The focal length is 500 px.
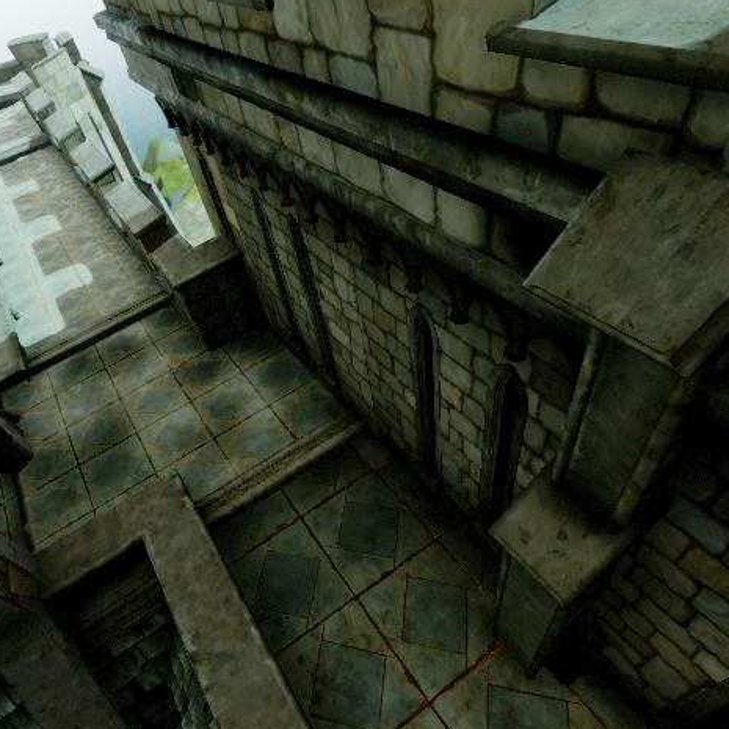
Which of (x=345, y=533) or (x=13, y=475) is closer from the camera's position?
(x=345, y=533)

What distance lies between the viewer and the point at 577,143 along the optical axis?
2.17 meters

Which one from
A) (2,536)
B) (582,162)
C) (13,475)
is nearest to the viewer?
(582,162)

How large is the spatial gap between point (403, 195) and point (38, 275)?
12.6 metres

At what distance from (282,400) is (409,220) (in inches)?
197

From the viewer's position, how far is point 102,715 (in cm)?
524

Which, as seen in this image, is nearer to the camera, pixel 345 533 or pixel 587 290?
pixel 587 290

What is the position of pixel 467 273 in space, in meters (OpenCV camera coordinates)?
(0.60, -0.52, 3.12)

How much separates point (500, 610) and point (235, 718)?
2.68 metres

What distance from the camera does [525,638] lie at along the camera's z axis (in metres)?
4.46

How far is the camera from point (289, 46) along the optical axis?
11.7 ft

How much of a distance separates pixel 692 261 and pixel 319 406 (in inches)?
248

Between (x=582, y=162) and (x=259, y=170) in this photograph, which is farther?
(x=259, y=170)

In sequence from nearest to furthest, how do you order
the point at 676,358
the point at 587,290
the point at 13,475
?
the point at 676,358
the point at 587,290
the point at 13,475

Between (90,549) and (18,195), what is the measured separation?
1561 centimetres

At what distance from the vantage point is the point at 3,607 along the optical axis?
15.7 ft

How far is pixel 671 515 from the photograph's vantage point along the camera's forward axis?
121 inches

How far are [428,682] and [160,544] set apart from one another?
338 cm

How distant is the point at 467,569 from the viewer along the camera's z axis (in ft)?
18.8

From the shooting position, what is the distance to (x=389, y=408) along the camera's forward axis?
6.14 meters

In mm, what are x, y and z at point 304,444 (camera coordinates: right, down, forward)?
(-893, 1190, 7159)

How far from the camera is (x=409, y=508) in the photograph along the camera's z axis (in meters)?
6.38

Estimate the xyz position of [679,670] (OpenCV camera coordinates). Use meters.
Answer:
(2.33, 2.30, 3.78)
